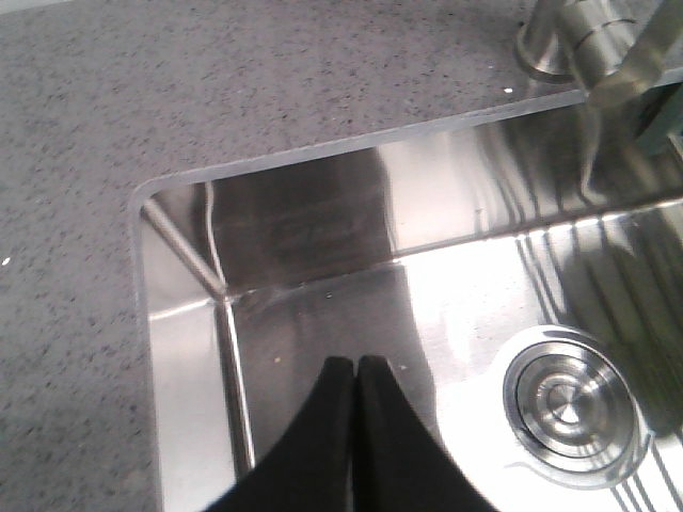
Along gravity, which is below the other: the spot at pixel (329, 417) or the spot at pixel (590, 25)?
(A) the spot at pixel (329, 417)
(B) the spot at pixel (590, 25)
B
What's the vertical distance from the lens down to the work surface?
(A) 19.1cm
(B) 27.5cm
B
